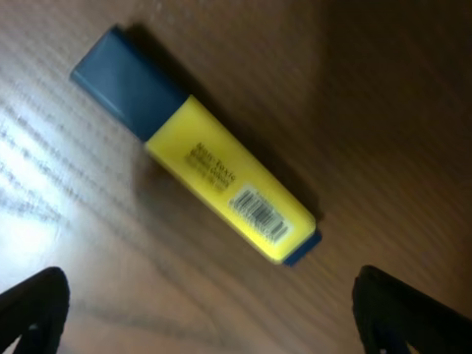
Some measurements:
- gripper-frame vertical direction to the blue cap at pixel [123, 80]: up
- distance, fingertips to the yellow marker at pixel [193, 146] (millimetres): 50
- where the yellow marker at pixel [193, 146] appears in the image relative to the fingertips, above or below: above
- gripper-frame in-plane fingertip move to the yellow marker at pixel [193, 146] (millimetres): 6 left, 33 up
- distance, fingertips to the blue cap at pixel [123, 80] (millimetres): 73
